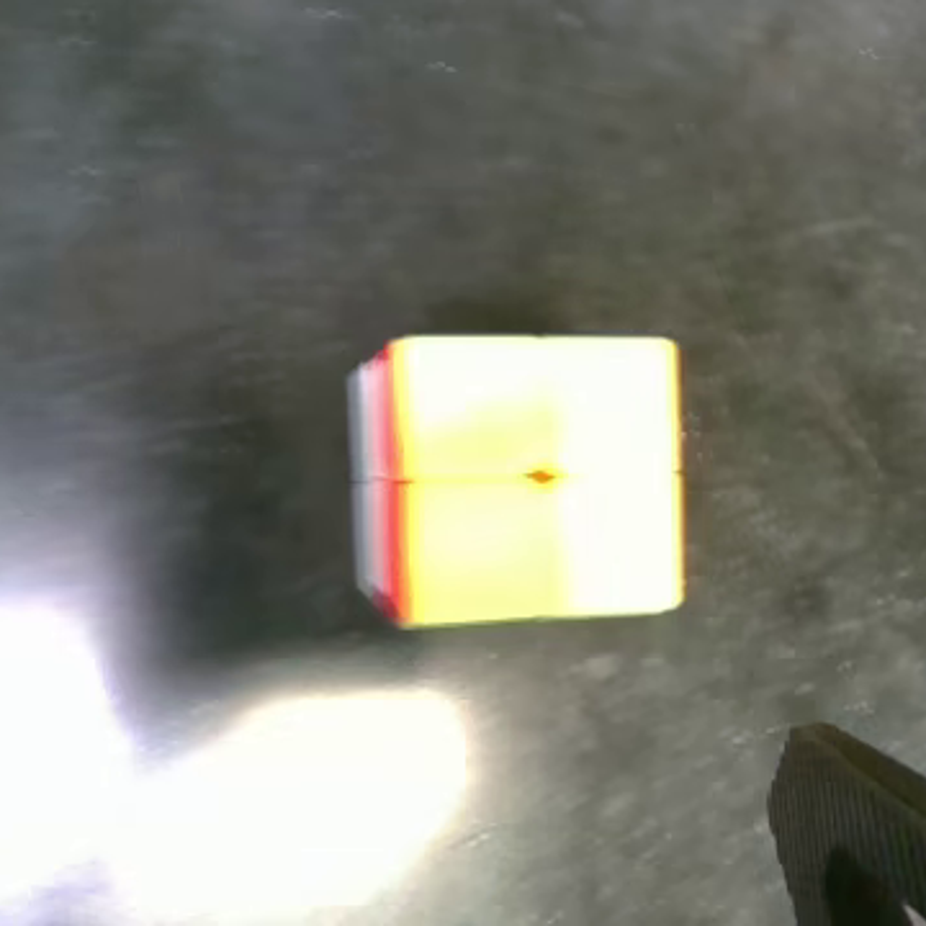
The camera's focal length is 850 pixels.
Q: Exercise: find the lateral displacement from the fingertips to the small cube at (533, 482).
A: 26 millimeters right
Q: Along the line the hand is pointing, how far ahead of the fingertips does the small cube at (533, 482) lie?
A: 60 millimeters
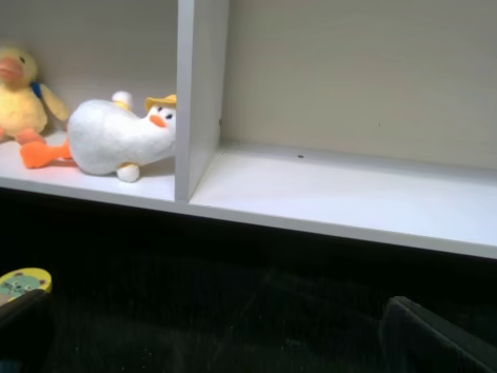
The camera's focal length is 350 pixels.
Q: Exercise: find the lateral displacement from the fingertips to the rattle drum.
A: 203 millimeters left
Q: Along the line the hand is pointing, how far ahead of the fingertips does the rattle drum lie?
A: 162 millimeters
